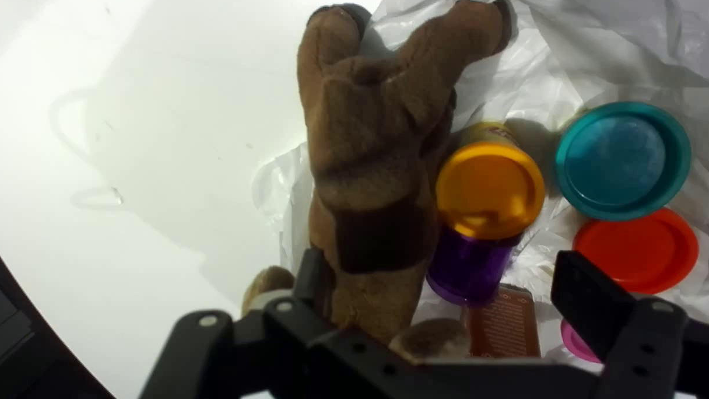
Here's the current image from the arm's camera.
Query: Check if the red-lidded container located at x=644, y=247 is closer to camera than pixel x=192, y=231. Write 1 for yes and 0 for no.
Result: 1
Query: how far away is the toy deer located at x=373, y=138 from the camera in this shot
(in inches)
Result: 6.8 inches
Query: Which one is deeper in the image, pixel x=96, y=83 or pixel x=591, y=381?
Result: pixel x=96, y=83
